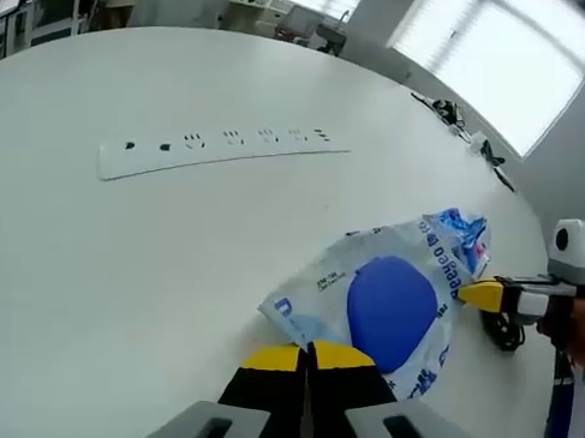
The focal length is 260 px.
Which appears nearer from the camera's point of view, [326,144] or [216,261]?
[216,261]

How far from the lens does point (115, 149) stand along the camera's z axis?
0.178 m

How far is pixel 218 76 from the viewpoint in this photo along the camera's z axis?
336 millimetres

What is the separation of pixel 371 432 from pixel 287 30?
3.074 m

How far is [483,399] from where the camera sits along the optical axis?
0.486 ft

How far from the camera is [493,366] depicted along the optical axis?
0.179 meters

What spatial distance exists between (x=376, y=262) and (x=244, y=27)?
334.2 cm

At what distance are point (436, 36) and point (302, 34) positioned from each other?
140.8cm

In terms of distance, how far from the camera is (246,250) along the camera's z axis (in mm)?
171

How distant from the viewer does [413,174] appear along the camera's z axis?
14.65 inches

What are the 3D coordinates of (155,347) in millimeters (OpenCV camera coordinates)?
(-74, 67, 108)

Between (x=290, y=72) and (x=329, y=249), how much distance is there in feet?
1.484

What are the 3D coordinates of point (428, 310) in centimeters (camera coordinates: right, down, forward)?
(10.3, 6.9, 16.4)

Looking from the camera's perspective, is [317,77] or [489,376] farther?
[317,77]

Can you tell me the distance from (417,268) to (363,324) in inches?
3.63

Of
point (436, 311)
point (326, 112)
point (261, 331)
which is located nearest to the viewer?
point (261, 331)

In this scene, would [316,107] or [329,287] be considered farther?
[316,107]

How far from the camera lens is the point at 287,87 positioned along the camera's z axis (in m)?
0.402

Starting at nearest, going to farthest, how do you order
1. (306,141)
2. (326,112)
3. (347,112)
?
1. (306,141)
2. (326,112)
3. (347,112)

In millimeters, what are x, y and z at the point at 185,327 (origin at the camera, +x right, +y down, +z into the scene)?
(-60, 59, 122)

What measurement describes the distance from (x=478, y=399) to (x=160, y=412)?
268 mm

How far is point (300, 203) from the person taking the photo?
0.726 ft

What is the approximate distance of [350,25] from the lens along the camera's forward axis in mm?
2292
